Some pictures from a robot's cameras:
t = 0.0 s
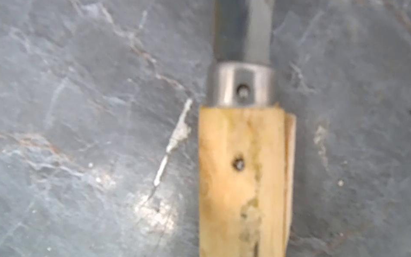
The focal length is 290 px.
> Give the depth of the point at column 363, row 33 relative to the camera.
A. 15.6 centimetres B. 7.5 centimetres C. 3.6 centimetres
B
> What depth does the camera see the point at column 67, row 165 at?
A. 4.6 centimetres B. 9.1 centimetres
B
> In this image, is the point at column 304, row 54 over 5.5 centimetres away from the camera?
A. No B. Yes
B
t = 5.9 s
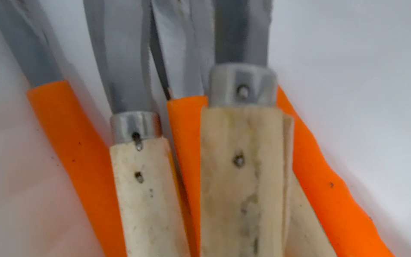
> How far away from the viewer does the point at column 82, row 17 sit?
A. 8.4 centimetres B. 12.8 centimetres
B
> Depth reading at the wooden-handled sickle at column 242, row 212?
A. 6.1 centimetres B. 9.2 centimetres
A
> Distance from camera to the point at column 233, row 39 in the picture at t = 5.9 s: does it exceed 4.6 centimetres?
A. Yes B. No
A
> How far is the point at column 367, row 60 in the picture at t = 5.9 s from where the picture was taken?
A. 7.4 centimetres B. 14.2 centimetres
B
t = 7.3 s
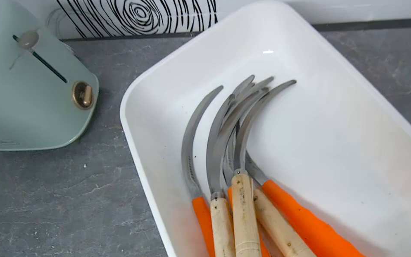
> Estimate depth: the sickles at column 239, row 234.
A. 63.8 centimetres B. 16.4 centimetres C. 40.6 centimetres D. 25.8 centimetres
D
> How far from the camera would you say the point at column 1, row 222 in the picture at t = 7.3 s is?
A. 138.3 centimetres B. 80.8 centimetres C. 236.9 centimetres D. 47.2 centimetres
D
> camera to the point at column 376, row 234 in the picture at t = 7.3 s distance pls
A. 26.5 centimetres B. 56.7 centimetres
A
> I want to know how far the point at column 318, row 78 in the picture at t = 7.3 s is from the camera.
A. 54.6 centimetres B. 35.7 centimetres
B
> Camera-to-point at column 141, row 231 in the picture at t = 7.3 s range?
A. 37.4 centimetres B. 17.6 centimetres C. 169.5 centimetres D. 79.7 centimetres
A
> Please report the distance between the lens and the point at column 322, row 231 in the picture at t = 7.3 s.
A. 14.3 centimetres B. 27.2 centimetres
B
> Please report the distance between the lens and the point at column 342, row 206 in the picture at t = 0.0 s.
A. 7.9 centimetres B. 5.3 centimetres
A
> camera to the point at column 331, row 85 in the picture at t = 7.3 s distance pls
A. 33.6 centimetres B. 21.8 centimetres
A
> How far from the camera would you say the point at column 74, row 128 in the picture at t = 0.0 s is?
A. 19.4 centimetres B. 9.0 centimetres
B
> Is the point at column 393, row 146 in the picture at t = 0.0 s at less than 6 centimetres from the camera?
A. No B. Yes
A
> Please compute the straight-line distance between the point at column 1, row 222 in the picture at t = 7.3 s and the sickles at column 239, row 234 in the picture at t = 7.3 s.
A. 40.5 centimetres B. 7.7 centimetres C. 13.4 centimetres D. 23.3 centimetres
A
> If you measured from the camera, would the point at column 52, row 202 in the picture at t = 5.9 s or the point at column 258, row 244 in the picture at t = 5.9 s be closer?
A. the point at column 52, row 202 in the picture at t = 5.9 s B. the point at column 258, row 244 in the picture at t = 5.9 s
B
